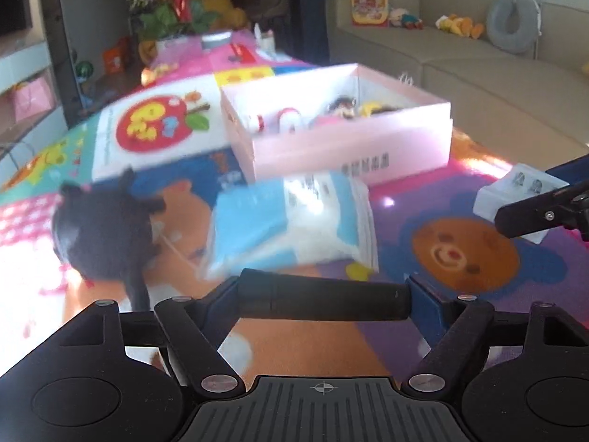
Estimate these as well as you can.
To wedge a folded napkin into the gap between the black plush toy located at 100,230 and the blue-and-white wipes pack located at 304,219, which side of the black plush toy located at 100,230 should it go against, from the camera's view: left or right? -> Right.
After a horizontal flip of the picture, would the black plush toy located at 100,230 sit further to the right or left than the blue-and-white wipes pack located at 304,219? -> Right.
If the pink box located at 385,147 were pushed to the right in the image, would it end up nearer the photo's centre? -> No.
